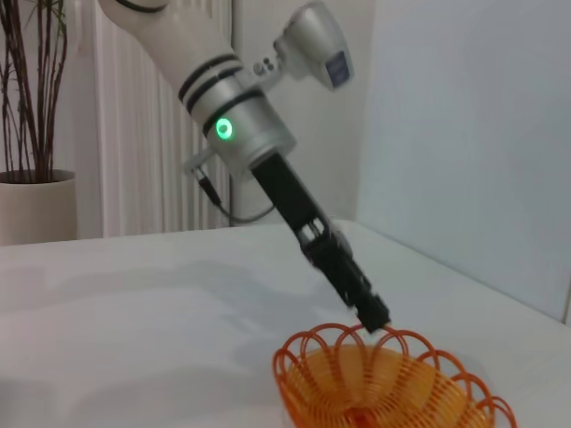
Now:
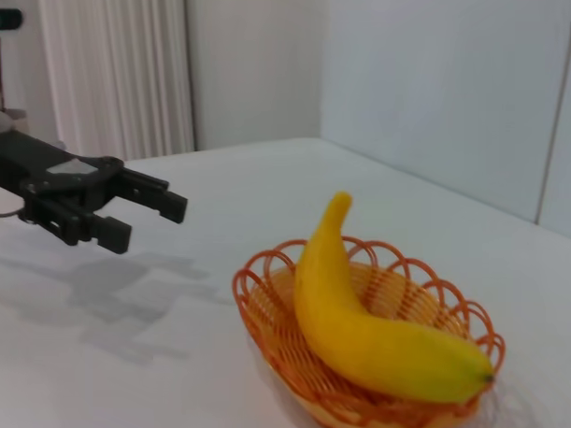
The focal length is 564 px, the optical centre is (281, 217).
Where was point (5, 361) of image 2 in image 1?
[59, 419]
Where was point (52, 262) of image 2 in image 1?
[102, 326]
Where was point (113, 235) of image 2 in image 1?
moved
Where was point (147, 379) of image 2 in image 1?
out of view
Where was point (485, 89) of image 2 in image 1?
[515, 191]
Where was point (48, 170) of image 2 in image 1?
moved
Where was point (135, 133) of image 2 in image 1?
[173, 200]
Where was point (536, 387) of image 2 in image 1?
out of view
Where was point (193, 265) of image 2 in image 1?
[232, 339]
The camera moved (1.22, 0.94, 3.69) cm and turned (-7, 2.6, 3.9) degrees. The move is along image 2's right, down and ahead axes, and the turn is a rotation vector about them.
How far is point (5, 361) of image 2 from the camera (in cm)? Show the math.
Same point in image 1: (59, 419)
Lens distortion: small
Corrected for the turn = (59, 419) rotated by (7, -2.6, -3.9) degrees = (50, 362)
Parallax in x = 50 - 5 = 45 px
Pixels from centre = 50 - 281 = -231 px
Depth = (focal length × move right - pixels from centre × move ahead) / parallax = (564 × 1.22 - (-231) × 3.69) / 45 = (688.08 - (-852.39)) / 45 = 1540.47 / 45 = 34.2 cm
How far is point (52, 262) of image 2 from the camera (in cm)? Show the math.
Same point in image 1: (102, 326)
Lens distortion: small
Corrected for the turn = (102, 326) rotated by (7, -2.6, -3.9) degrees = (82, 270)
Parallax in x = 82 - 52 = 30 px
Pixels from centre = 82 - 281 = -199 px
Depth = (focal length × move right - pixels from centre × move ahead) / parallax = (564 × 1.22 - (-199) × 3.69) / 30 = (688.08 - (-734.31)) / 30 = 1422.39 / 30 = 47.4 cm
